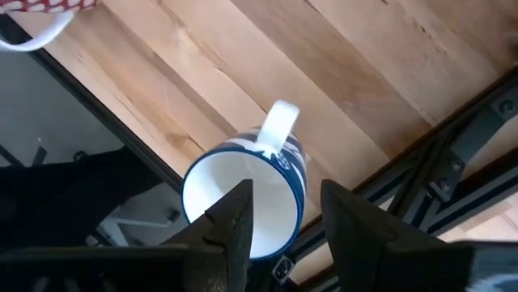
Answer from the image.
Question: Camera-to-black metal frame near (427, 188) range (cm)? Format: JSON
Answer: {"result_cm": 18.5}

